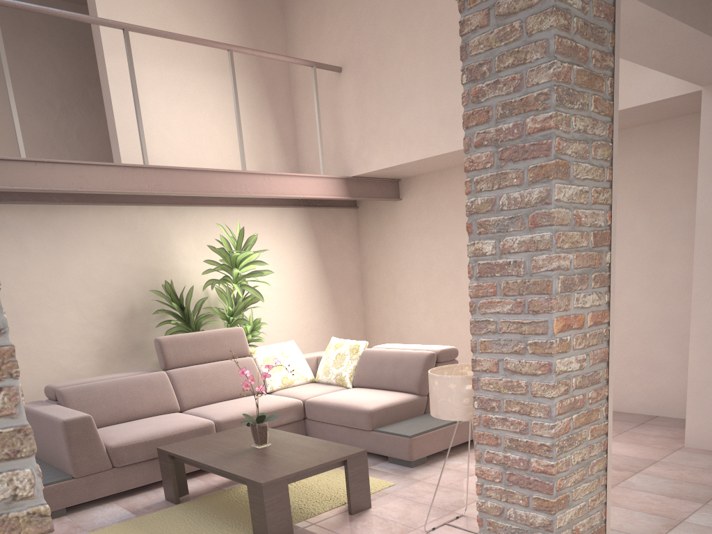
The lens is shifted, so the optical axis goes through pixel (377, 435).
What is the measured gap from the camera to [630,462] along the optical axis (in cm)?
409

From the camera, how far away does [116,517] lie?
3795 millimetres

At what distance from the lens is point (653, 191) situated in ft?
15.8

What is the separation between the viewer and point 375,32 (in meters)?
5.56

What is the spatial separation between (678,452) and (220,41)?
546cm

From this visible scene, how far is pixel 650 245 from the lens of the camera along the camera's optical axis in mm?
4918

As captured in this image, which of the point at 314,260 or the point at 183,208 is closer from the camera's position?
the point at 183,208

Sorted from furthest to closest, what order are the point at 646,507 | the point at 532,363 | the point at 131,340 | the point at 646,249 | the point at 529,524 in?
the point at 131,340 → the point at 646,249 → the point at 646,507 → the point at 529,524 → the point at 532,363

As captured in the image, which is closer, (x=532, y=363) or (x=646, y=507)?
(x=532, y=363)

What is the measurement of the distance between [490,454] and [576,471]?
1.16 feet

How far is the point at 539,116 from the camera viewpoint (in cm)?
218

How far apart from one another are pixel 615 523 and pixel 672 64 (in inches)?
94.0

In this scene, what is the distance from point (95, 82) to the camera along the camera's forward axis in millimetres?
6826

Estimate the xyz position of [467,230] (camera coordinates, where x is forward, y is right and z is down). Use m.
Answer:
(2.50, 0.36, -0.81)

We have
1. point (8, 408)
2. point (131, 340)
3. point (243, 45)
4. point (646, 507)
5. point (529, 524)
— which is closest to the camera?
point (8, 408)

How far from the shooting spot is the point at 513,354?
248 centimetres

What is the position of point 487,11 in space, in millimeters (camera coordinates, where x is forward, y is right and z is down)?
(2231, 388, -1501)

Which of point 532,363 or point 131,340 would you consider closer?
point 532,363

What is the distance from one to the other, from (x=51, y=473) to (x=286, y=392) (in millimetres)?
1945

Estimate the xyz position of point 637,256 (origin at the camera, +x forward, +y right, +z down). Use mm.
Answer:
(5007, 2070, -1424)

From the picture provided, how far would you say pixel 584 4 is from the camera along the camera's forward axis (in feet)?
7.13

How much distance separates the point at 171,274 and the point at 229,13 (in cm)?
257

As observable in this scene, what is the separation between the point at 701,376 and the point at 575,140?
8.05 ft
